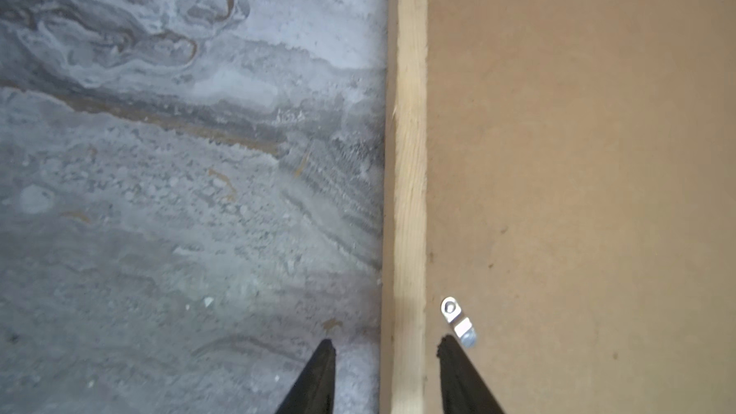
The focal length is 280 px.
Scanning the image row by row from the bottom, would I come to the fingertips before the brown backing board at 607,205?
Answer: Yes
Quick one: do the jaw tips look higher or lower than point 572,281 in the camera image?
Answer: Lower
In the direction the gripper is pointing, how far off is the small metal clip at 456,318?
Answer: 2.8 cm
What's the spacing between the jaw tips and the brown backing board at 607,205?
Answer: 13.9 cm
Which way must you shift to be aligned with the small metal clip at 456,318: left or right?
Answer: Right
